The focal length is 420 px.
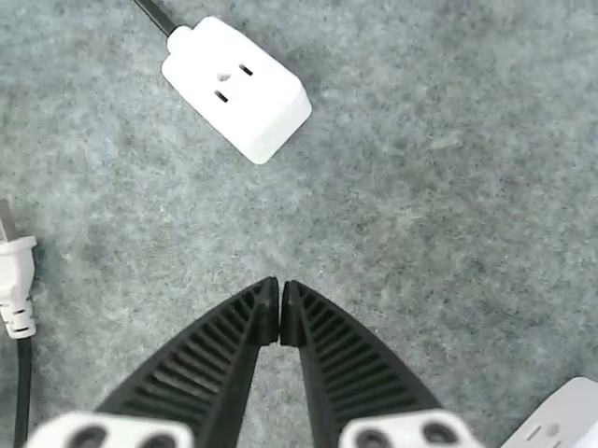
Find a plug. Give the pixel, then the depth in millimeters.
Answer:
(14,279), 173 millimeters

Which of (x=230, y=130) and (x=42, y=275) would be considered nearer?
(x=230, y=130)

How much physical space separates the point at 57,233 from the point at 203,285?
6.3cm

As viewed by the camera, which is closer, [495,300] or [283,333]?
[283,333]

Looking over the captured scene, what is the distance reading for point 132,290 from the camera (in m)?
0.172

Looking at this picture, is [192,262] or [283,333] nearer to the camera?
[283,333]

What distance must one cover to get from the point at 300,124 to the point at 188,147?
48 millimetres

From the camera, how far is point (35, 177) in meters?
0.174

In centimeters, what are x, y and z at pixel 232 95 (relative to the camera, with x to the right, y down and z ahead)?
(-2.1, -4.2, 14.5)

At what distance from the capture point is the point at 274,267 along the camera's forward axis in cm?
17.0

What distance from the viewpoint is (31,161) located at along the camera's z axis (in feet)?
0.571

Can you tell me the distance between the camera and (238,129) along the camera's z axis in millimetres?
143

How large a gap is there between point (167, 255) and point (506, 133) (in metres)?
0.144

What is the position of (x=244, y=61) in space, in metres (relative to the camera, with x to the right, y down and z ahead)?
(-0.017, -0.055, 0.147)

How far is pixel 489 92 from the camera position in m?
0.169

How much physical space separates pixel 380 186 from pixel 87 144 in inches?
4.72

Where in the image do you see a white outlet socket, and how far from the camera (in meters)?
(234, 89), 0.145 meters

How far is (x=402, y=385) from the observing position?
0.285 ft

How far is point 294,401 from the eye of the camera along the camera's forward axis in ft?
0.554
